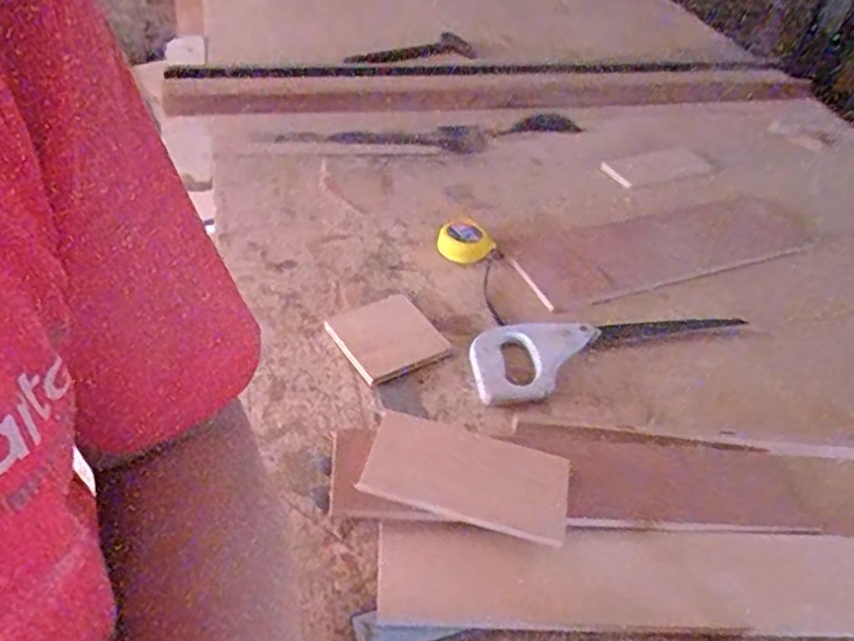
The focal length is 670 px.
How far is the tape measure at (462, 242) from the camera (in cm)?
89.2
